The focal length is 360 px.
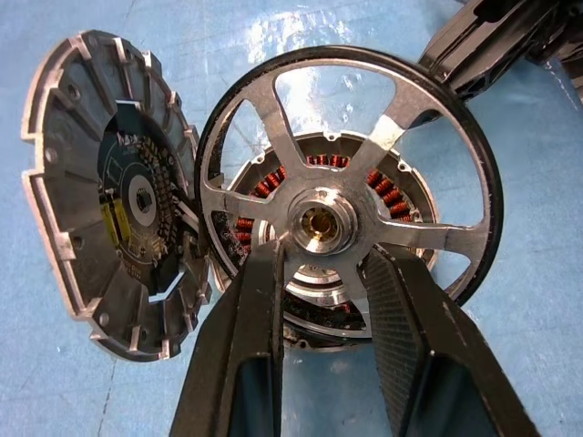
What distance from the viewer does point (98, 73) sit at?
92 mm

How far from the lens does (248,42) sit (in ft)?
0.769

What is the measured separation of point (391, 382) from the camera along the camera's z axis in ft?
0.246

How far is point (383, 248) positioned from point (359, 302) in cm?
2.3

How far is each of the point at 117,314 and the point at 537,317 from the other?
0.159 meters

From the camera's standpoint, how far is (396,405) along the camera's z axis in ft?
0.234

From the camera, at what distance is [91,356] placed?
0.605ft

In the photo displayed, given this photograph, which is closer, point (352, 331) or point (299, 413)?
point (352, 331)

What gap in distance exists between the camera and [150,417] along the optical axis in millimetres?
168

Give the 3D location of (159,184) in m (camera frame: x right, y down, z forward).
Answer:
(-0.044, -0.013, 0.122)

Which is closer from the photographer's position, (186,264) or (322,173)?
(322,173)

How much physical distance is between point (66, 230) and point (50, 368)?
152 millimetres

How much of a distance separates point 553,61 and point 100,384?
0.289m

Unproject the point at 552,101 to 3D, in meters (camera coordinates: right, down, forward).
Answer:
(0.134, -0.062, 0.180)

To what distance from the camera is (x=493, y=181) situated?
85 mm

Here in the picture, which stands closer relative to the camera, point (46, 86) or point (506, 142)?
point (46, 86)

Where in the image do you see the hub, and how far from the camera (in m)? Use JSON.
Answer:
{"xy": [321, 228], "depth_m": 0.097}

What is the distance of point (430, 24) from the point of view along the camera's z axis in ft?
0.699
